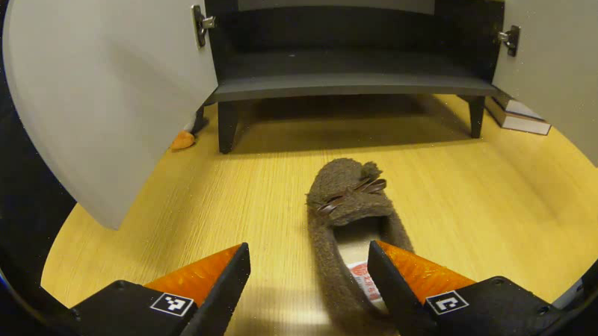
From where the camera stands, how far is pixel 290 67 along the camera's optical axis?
0.346m

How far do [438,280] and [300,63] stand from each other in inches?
14.96

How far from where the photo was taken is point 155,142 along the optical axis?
0.173 metres

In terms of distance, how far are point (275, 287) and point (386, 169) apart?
23.2 cm

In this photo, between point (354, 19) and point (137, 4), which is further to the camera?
point (354, 19)

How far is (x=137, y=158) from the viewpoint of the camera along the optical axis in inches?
5.91

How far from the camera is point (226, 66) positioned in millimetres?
375

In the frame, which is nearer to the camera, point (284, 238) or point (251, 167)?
point (284, 238)

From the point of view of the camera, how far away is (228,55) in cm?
39.7

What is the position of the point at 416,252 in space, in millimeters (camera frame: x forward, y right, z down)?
(225, 126, 108)

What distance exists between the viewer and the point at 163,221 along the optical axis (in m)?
0.279

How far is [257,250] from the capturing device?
0.249 metres

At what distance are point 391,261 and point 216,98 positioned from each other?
28.5 cm

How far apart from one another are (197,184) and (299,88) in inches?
8.36

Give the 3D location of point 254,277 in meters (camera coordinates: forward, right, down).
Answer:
(0.224, -0.047, 0.131)

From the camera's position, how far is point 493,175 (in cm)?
29.0
